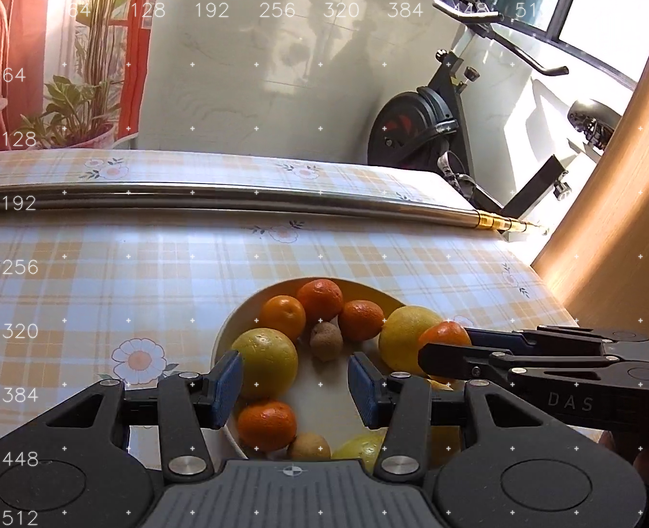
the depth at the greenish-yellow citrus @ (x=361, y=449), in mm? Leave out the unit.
199
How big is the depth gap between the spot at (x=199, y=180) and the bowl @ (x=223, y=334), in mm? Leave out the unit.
189
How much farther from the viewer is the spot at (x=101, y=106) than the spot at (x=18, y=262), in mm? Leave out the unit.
602
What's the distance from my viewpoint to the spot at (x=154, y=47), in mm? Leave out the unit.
1016
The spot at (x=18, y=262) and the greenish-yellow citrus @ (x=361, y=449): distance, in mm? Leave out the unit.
312
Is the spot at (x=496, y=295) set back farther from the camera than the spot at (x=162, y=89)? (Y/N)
N
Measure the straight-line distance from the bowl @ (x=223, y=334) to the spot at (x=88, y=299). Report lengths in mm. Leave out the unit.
120
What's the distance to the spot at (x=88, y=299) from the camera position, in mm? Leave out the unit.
235
